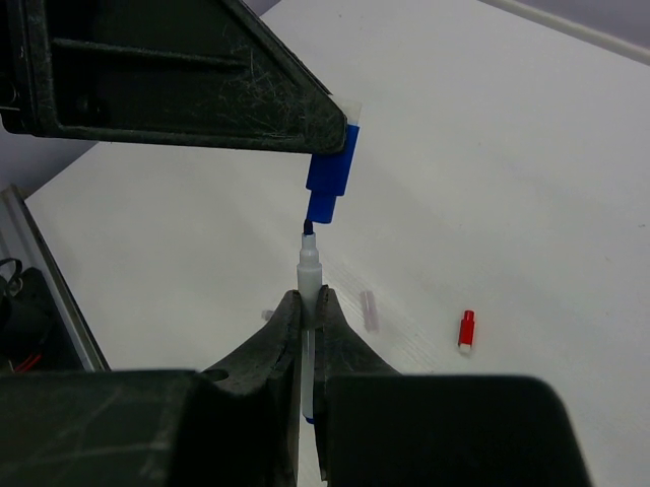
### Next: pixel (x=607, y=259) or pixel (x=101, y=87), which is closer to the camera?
pixel (x=101, y=87)

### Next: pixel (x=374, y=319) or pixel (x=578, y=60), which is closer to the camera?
pixel (x=374, y=319)

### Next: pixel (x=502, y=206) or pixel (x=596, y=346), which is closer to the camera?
pixel (x=596, y=346)

